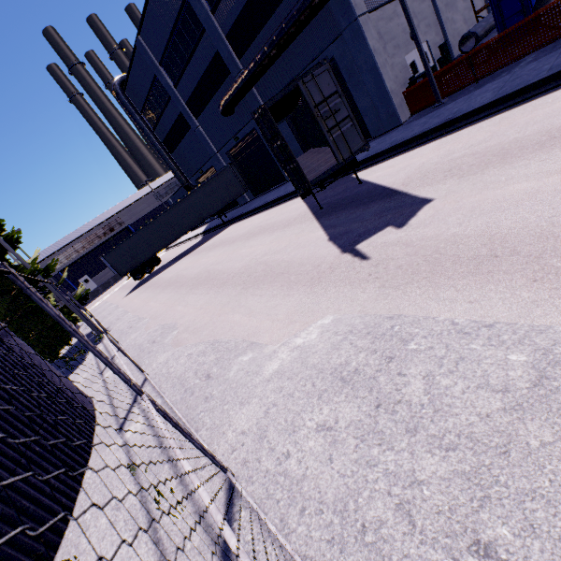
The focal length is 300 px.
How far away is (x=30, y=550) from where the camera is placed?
151 inches

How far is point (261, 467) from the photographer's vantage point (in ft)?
11.0

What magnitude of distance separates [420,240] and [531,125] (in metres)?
4.34

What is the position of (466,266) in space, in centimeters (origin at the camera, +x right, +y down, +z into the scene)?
(265, -20, 434)

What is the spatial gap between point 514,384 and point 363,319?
2.13m

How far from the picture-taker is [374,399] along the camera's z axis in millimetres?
3252

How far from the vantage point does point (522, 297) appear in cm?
340

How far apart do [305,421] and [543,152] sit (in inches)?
254

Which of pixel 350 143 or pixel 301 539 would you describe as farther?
pixel 350 143

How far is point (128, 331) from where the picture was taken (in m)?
13.0

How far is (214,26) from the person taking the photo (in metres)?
18.3

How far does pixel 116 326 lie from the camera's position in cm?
1554

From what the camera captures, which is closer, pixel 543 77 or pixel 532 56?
pixel 543 77

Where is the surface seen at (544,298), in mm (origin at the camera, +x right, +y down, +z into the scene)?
(2800, 196, 3243)

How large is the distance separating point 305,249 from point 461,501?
7144mm

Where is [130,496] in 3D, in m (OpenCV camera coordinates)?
(-2.14, 3.06, 4.19)

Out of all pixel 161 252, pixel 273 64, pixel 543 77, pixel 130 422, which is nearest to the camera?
pixel 130 422

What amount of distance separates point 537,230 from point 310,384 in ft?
12.1

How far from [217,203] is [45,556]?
74.2ft

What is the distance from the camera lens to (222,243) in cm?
1820

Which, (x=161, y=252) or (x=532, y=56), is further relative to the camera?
(x=161, y=252)

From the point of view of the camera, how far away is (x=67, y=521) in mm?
4459

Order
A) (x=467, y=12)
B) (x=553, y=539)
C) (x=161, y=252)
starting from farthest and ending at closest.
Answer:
(x=161, y=252), (x=467, y=12), (x=553, y=539)
